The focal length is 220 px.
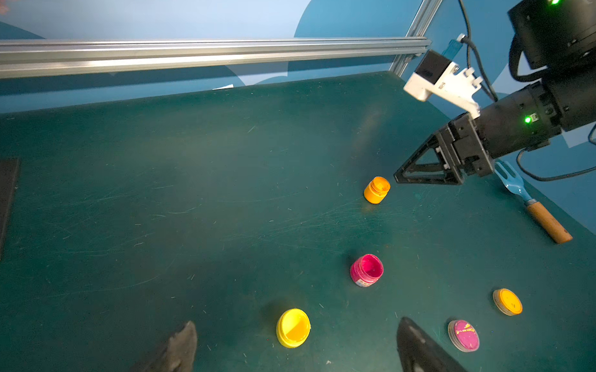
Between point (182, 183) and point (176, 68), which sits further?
point (176, 68)

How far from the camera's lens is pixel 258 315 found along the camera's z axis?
232 millimetres

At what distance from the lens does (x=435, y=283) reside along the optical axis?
0.305m

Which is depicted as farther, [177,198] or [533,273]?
[533,273]

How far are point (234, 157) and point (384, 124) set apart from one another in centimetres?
35.6

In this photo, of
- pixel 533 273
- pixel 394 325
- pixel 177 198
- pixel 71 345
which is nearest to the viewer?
pixel 71 345

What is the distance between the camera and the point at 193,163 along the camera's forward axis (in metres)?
0.334

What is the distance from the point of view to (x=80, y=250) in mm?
232

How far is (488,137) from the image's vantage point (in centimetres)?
23.9

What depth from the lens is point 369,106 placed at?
549 millimetres

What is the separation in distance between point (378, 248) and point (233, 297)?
20.9 centimetres

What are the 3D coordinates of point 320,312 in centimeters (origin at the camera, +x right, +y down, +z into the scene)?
(2.7, 14.1, 24.8)

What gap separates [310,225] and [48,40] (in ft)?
1.395

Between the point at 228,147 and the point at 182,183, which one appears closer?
the point at 182,183

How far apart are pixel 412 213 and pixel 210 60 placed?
1.437 feet

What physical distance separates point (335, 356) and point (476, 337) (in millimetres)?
187

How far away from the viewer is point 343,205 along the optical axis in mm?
349

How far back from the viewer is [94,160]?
0.301 metres

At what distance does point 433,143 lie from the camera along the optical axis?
10.99 inches

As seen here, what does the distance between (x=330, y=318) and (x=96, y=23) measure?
0.508 meters

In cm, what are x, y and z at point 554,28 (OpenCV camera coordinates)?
(21.2, -12.3, 19.3)

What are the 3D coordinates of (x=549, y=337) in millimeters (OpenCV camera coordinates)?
(357, 200, 295)

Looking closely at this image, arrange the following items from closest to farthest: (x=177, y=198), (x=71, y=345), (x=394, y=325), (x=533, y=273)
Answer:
(x=71, y=345) < (x=394, y=325) < (x=177, y=198) < (x=533, y=273)
